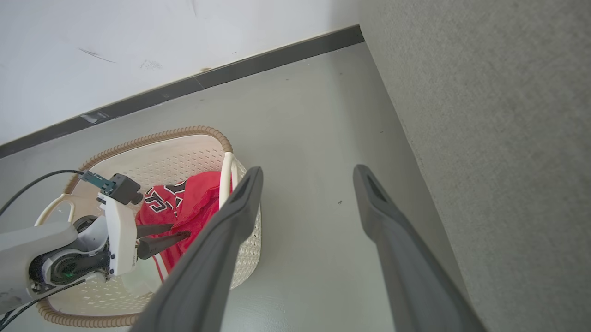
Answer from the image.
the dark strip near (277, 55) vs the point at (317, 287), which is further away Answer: The dark strip near (277, 55).
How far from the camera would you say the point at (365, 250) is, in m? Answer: Around 0.332 m.
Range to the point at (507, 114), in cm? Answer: Around 11.4 cm.
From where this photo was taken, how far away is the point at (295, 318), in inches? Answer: Around 12.6 in.
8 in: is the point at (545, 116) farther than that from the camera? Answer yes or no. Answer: No.
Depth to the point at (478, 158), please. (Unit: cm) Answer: Around 14.1 cm.
